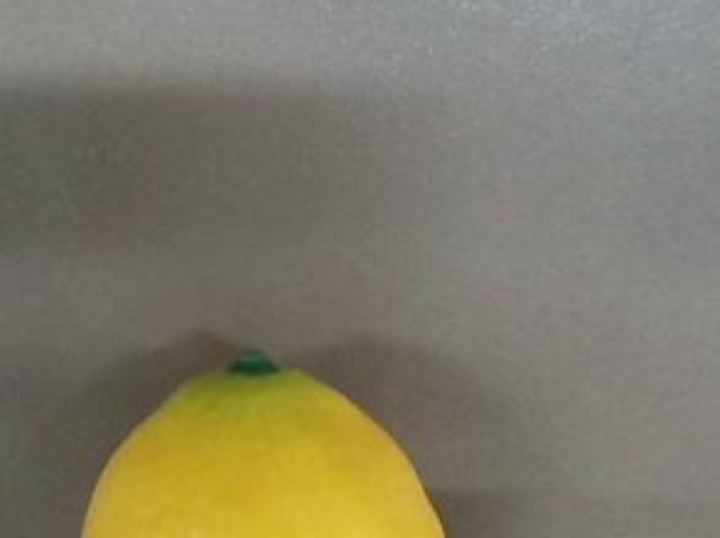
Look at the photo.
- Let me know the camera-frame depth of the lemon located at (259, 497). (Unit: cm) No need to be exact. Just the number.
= 14
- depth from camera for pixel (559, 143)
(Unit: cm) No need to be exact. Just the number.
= 17
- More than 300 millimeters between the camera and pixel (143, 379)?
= No.
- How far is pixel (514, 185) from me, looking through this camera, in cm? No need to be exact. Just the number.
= 17
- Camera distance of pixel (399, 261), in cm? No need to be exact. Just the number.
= 17
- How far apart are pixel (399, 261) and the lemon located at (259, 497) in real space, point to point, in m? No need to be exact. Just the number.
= 0.05
